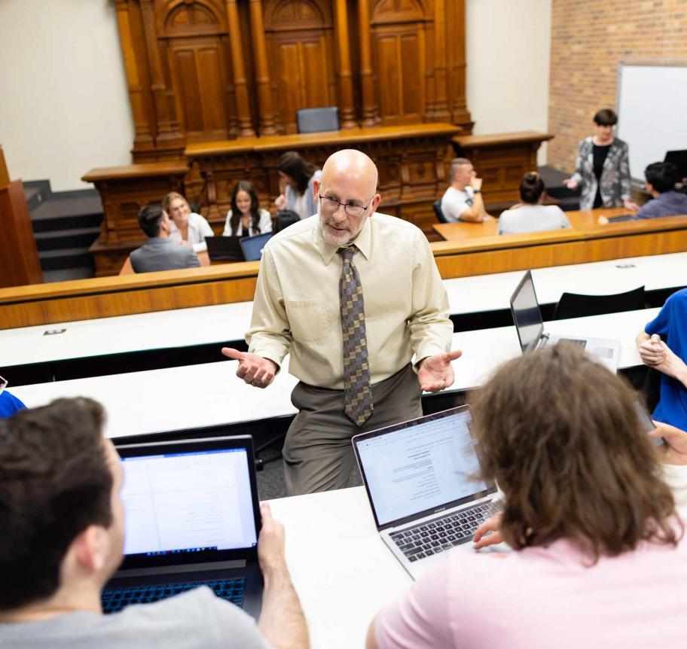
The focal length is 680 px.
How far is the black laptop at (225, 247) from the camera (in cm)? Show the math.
Opposite edges: (207, 249), (242, 249)
Actual size ≈ 21.5 cm
Apparent size = 242 − 207 = 35 px
Depth = focal length × actual size / apparent size = 680 × 21.5 / 35 = 417.7 cm
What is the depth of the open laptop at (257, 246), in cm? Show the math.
Opposite edges: (240, 239), (269, 239)
Actual size ≈ 16.7 cm
Apparent size = 269 − 240 = 29 px
Depth = focal length × actual size / apparent size = 680 × 16.7 / 29 = 391.6 cm
